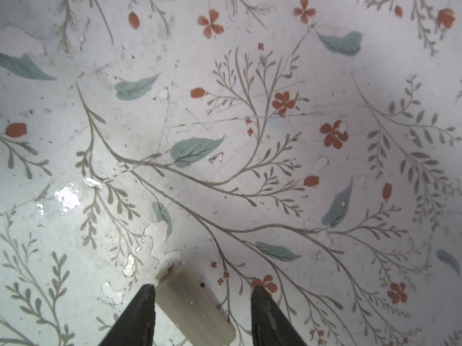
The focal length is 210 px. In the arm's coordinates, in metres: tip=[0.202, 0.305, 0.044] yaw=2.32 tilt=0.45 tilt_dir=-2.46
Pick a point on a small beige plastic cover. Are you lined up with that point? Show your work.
Small beige plastic cover: at (183, 300)
Spot straight below the gripper: (198, 269)
Offset right in the picture ≈ -0.009 m
Offset up in the picture ≈ -0.016 m
Picture right, in the arm's axes = (cos(yaw), sin(yaw)) = (cos(2.32), sin(2.32)) = (-0.681, 0.732)
Picture up, in the arm's axes = (-sin(yaw), cos(yaw)) = (-0.732, -0.681)
Move = offset right · picture right + offset up · picture up = -0.009 · (-0.681, 0.732) + (-0.016) · (-0.732, -0.681) = (0.018, 0.004) m
New position = tip + move = (0.202, 0.305) + (0.018, 0.004) = (0.220, 0.309) m
Length of the move = √(0.018² + 0.004²) = 0.018 m
Lined up (within 0.02 m)? 0.018 < 0.02, so yes
